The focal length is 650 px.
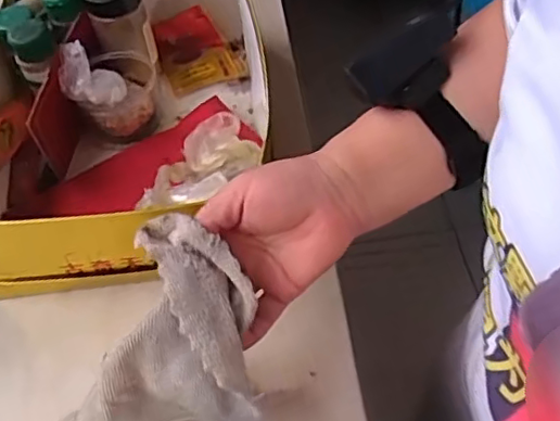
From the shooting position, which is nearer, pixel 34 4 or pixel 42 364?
pixel 42 364

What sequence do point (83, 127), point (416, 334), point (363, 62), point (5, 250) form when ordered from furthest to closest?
point (416, 334), point (83, 127), point (5, 250), point (363, 62)

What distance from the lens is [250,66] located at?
673mm

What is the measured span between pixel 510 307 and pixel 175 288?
0.192m

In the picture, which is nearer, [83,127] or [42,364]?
[42,364]

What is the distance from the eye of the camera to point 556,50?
0.279m

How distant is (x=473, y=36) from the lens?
0.421 m

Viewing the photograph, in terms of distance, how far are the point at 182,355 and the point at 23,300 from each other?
0.705 ft

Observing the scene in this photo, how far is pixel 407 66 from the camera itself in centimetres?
39.9

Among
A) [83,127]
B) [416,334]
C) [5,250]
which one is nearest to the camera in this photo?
[5,250]

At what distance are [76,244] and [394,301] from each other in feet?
1.644

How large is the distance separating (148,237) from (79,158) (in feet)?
0.792

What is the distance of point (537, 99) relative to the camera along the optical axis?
282mm

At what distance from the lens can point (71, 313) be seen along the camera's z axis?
0.537 meters

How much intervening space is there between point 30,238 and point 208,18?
1.078 feet

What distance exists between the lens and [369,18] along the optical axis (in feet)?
5.763

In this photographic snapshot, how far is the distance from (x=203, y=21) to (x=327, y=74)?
1.089 m

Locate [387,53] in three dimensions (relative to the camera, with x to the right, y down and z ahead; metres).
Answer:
(0.066, -0.096, 0.397)

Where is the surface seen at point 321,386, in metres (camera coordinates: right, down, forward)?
(0.030, 0.128, 0.480)

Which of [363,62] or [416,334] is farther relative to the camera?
[416,334]

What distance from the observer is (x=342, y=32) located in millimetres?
1760

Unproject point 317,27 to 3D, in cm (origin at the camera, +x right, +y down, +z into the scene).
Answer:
(10.1, -49.7, 174.7)

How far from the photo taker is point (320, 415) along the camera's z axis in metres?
0.467
